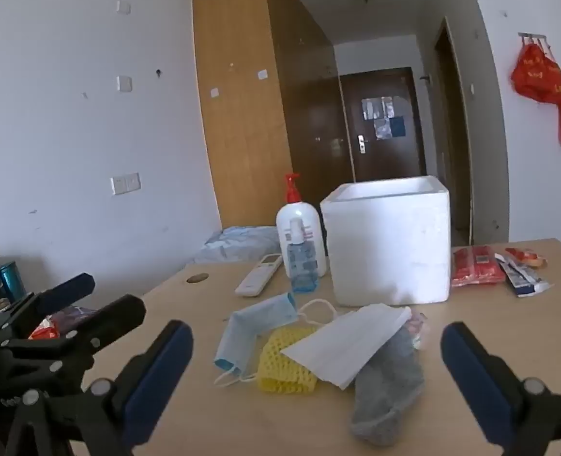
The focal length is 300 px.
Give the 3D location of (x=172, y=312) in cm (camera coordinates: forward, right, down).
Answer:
(52.5, -21.0, 15.8)

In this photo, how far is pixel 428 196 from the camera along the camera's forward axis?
339mm

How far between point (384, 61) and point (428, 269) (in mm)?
4101

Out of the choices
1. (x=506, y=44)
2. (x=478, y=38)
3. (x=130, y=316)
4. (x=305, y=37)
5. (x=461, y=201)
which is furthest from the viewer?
(x=461, y=201)

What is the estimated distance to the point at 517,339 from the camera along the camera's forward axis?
0.248m

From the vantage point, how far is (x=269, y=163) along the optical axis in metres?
1.836

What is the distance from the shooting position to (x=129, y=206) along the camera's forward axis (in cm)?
134.7

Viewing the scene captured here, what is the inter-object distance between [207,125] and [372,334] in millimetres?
1920

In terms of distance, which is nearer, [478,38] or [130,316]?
[130,316]

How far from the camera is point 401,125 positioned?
11.985 ft

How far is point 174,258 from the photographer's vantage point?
1.627 m

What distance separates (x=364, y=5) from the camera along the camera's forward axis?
2.424 metres

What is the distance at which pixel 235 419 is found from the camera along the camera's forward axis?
253 millimetres

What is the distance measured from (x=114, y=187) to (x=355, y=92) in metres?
3.515

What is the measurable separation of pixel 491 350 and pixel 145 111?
1.731 meters

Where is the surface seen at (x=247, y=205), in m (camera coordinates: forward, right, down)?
(1.971, -0.220, -0.153)

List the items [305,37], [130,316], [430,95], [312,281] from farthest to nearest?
[430,95], [305,37], [312,281], [130,316]

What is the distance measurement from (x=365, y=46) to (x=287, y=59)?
2.454m

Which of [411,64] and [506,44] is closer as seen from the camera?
[506,44]

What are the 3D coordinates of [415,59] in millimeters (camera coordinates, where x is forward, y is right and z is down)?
(3304, 1779, -2361)

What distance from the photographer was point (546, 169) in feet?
3.679

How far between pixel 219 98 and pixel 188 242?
965mm
